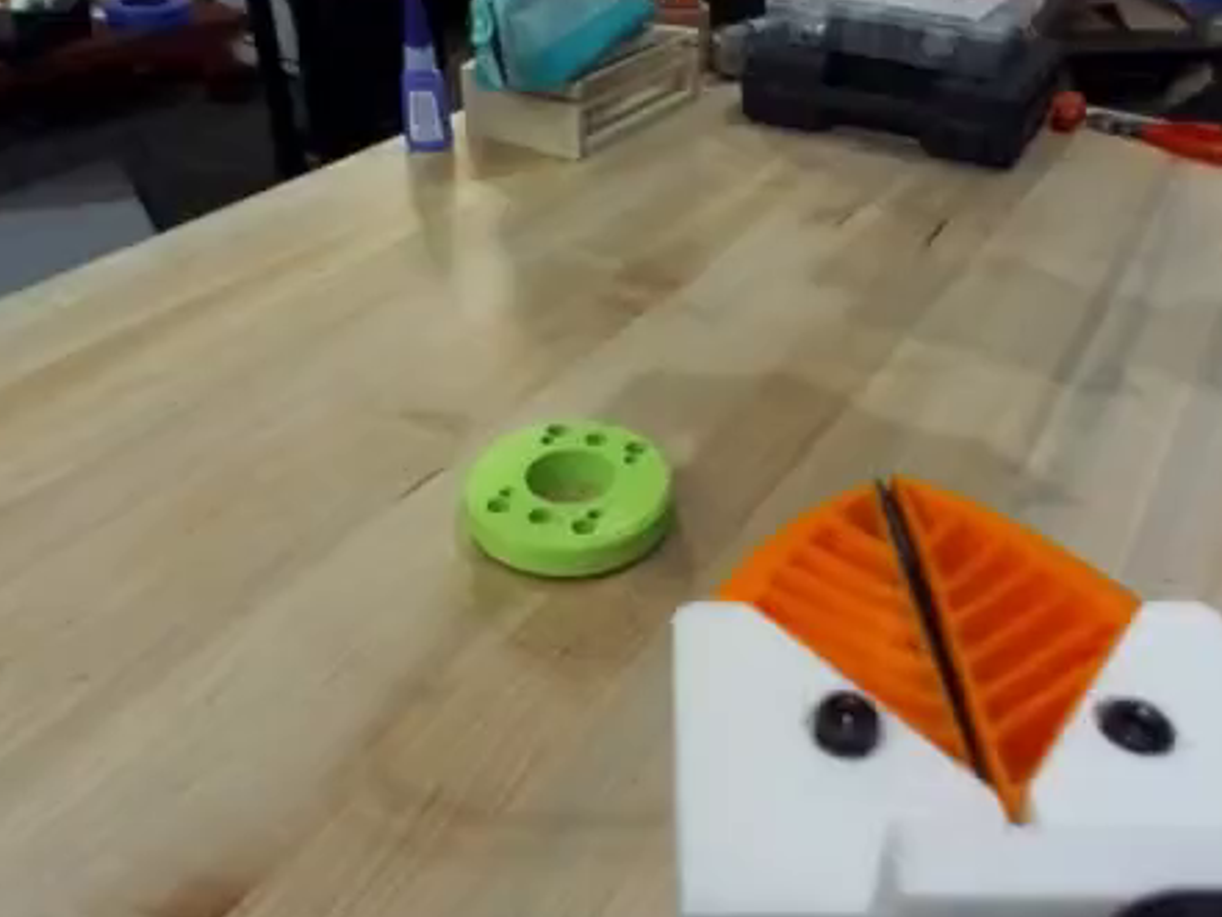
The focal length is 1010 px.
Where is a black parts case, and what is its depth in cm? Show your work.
Location: (915, 56)
Edges: (751, 29), (1050, 87)
Apparent span = √((1050 - 751)² + (87 - 29)²) = 305 px
True span ≈ 24.3 cm
Distance from the camera = focal length × true span / apparent span = 1010 × 24.3 / 305 = 80.5 cm
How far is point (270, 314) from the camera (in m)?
0.573
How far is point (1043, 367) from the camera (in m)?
0.550
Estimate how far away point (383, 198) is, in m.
0.707
